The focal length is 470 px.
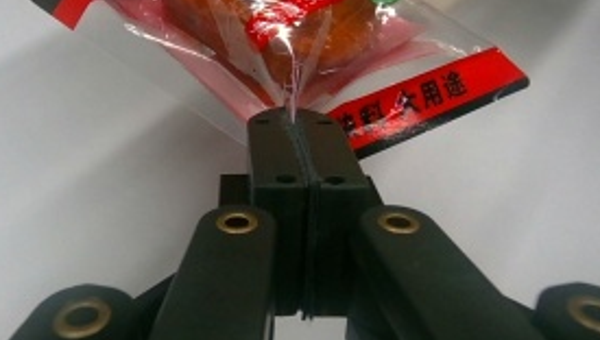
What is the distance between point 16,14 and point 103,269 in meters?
0.158

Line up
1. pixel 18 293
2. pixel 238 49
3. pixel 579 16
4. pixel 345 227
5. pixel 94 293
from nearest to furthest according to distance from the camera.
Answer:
pixel 94 293 < pixel 345 227 < pixel 238 49 < pixel 18 293 < pixel 579 16

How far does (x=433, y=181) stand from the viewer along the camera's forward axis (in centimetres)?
21.0

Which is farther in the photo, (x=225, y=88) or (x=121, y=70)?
(x=121, y=70)

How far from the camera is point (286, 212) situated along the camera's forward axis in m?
0.085

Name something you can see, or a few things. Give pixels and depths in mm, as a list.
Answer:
- packet (267,7): 123 mm

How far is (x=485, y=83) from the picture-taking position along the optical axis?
126 millimetres

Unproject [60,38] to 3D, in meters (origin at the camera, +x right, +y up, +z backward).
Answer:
(-0.121, 0.067, -0.228)

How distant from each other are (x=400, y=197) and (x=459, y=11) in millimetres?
144

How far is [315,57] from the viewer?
0.397 feet

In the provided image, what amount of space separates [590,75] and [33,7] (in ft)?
0.991

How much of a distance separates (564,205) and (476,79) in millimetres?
118

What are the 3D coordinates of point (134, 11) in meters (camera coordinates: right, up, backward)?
(-0.045, 0.043, -0.125)

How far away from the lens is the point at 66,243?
16.7 cm

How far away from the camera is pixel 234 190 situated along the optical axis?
95 mm

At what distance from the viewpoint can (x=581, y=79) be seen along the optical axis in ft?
0.875

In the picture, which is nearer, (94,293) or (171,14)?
(94,293)

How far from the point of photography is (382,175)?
0.682 ft
